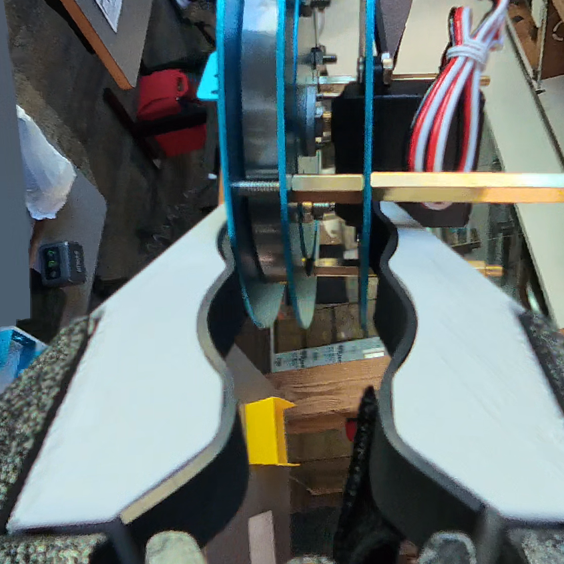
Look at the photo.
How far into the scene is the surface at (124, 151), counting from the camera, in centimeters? About 290.5 cm.
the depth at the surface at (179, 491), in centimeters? About 6.9 cm.
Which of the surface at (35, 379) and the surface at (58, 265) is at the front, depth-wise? The surface at (35, 379).
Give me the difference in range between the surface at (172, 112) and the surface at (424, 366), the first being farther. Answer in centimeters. About 295.1 cm.
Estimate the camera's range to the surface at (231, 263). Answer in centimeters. About 10.8 cm.
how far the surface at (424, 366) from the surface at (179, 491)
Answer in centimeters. About 3.9 cm.
